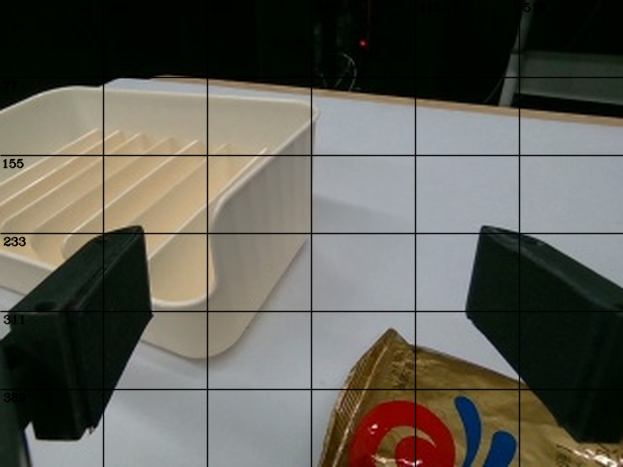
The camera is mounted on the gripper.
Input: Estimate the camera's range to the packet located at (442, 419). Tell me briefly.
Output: Approximately 163 mm.
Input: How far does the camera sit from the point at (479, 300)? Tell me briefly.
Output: 98 mm from the camera.
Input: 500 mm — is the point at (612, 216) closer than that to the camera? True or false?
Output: true
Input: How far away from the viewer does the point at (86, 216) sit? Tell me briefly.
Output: Approximately 230 mm.
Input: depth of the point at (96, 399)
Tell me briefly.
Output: Estimated at 66 mm.
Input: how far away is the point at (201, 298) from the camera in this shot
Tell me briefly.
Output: 177 mm.
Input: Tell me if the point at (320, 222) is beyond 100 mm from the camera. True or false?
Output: true
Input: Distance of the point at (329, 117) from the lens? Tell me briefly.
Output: About 460 mm.
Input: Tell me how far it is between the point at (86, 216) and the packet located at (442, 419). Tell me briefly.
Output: About 205 mm.
